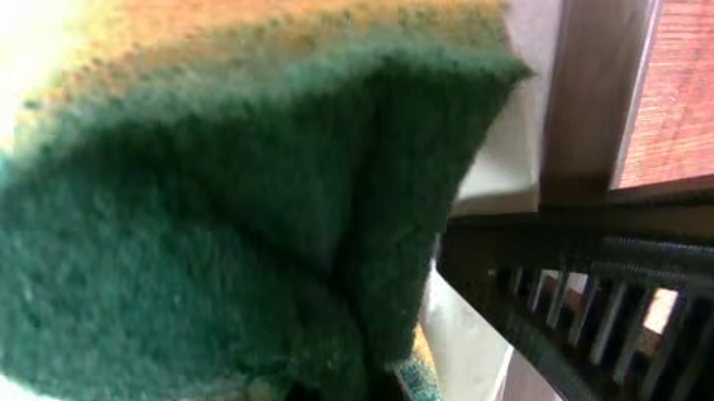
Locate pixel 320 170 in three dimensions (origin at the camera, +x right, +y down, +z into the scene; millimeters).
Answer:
(-7, -5, 90)

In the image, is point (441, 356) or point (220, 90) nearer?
point (220, 90)

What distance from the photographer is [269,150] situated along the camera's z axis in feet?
0.279

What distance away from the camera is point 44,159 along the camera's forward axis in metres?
0.073

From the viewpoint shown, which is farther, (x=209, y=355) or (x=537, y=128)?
(x=537, y=128)

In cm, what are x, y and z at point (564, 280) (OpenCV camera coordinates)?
(4.3, 1.7, 10.1)

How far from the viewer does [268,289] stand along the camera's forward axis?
90 millimetres

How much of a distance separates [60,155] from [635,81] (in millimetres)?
126

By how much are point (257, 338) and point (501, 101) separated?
0.249 feet

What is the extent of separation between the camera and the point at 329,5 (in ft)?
0.275

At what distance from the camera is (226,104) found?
0.079 metres

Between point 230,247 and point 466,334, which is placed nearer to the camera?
point 230,247

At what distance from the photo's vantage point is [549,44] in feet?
0.385

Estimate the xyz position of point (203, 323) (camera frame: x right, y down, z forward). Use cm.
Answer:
(-2.8, 2.3, 8.9)

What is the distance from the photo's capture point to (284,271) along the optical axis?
9.1 centimetres

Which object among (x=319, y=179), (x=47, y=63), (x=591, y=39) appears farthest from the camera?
(x=591, y=39)

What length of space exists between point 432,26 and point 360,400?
7.2 centimetres

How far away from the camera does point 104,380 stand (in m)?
0.090

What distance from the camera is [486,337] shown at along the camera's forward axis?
138mm

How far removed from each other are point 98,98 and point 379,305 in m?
0.061

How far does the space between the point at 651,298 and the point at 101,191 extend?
97mm

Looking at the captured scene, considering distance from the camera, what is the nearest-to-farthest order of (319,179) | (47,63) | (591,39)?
(47,63), (319,179), (591,39)
